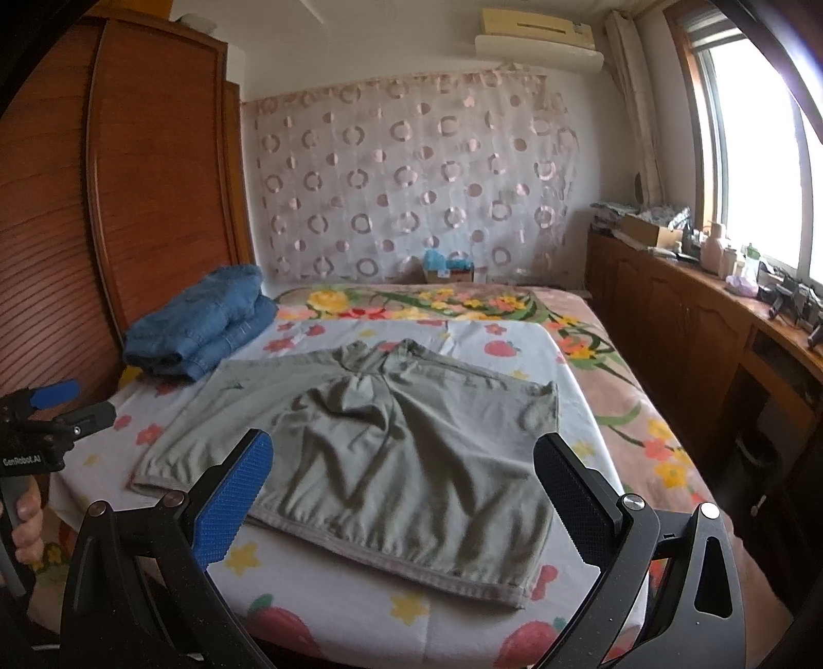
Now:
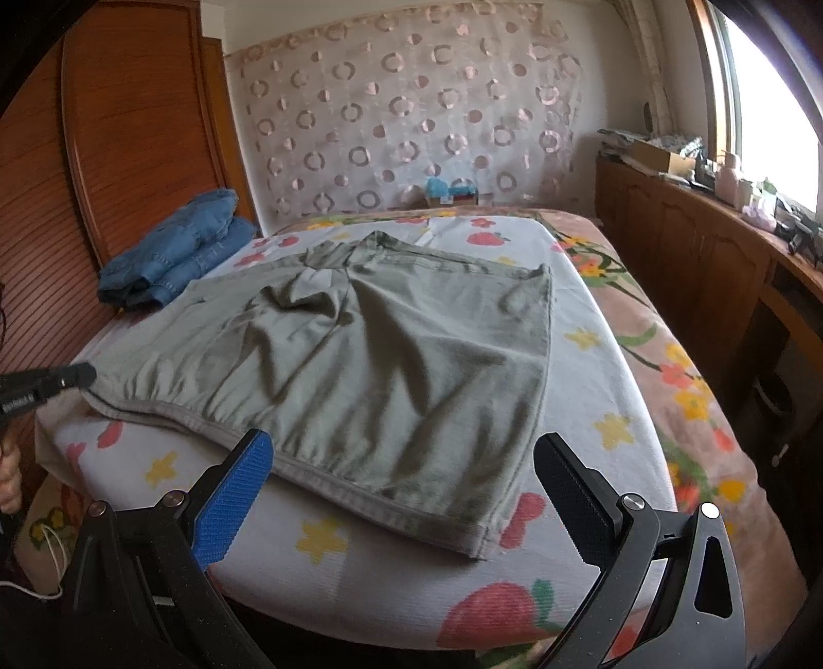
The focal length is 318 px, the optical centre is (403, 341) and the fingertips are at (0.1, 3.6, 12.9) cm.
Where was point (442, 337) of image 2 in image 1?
[480, 455]
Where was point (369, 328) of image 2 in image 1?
[416, 442]
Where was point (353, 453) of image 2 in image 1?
[427, 547]
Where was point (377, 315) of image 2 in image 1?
[421, 430]
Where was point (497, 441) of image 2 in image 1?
[526, 534]
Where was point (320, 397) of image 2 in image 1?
[390, 503]
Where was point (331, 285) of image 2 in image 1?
[374, 395]
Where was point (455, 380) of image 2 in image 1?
[494, 490]
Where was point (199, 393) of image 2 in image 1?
[269, 491]
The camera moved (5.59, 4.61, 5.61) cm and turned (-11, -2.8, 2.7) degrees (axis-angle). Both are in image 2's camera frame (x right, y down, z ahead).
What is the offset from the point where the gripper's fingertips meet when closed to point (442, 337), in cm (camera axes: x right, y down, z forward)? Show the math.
Match in image 1: (480, 455)
Lens distortion: too large to triangulate
Estimated depth ≈ 20.5 cm
Right of the camera = (x − centre x) × depth / focal length = (442 − 403) × 20.5 / 318 = 2.5 cm
Down from the camera = (y − centre y) × depth / focal length = (337 − 341) × 20.5 / 318 = -0.3 cm
Offset = (right, down, depth) − fingertips = (2.5, -0.3, 20.5) − (0.1, 3.6, 12.9) = (2.4, -3.9, 7.6) cm
Between the fingers? no
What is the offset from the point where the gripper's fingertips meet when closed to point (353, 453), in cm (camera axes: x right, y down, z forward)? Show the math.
Match in image 1: (427, 547)
Lens distortion: too large to triangulate
Estimated depth ≈ 15.0 cm
Right of the camera ≈ -2.5 cm
Down from the camera ≈ 5.6 cm
Offset = (right, down, depth) − fingertips = (-2.5, 5.6, 15.0) − (0.1, 3.6, 12.9) = (-2.6, 2.0, 2.1) cm
Between the fingers? no
